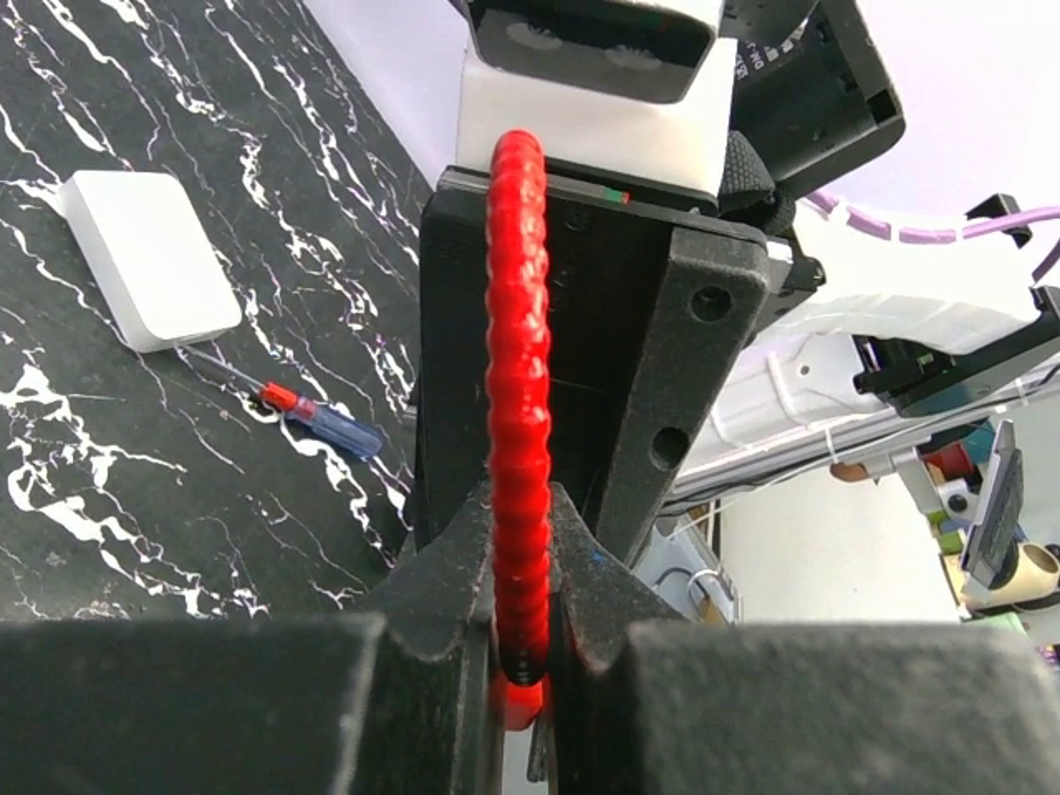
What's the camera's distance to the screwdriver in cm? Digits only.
51.6
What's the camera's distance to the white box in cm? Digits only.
41.0
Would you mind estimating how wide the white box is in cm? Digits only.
7.2
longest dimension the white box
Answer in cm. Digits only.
10.7
